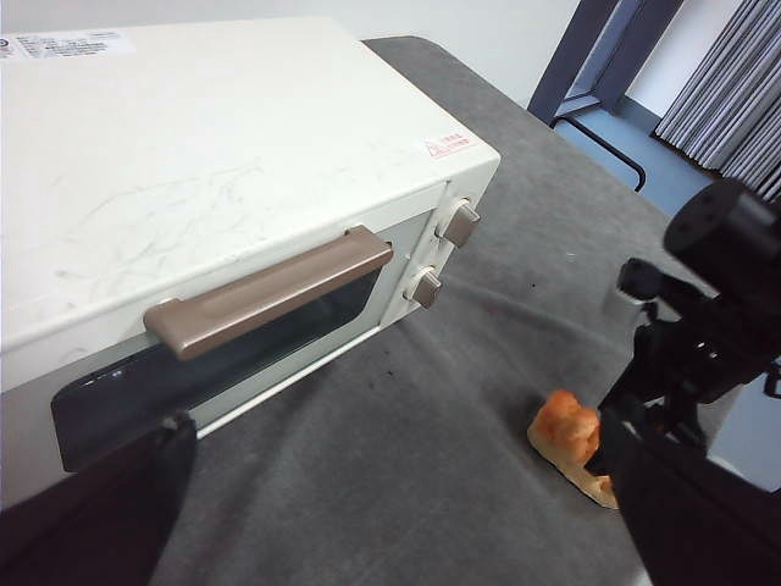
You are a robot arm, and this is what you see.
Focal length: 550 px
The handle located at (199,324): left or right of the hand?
left
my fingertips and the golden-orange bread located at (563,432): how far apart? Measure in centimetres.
39.0
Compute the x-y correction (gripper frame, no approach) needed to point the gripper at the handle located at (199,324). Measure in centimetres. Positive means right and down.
-8.9, 2.7
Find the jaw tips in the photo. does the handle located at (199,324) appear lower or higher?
higher
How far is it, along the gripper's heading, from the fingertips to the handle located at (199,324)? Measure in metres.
0.118
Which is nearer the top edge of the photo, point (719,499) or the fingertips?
the fingertips
